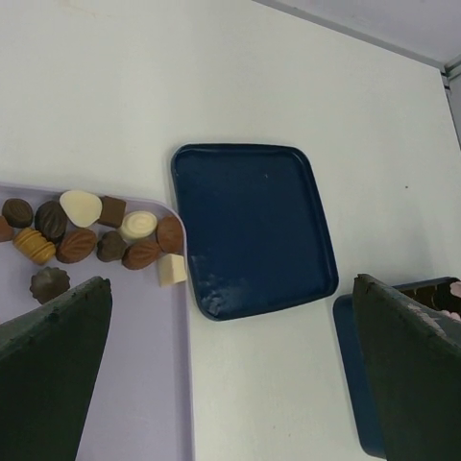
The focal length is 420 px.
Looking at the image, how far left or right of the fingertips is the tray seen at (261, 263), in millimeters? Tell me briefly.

About 31 millimeters right.

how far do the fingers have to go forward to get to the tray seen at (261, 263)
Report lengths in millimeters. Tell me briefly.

Approx. 179 millimeters.

